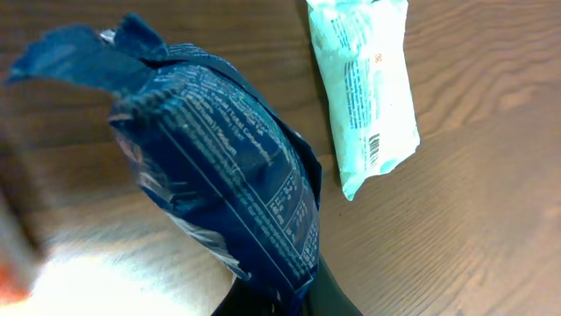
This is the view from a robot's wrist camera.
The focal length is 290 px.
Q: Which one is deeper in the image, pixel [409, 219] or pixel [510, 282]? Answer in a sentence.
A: It would be pixel [510, 282].
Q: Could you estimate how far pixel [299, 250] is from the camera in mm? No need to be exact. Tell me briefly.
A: Maybe 67 mm.
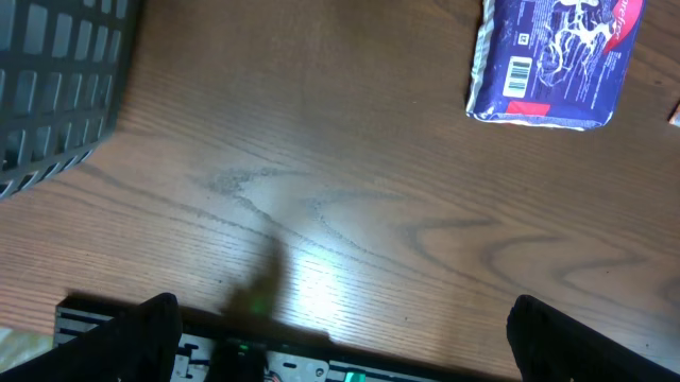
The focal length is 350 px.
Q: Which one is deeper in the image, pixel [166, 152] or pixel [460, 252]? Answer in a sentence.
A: It would be pixel [460, 252].
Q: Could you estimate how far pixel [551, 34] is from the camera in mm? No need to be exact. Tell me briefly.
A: Maybe 286 mm.
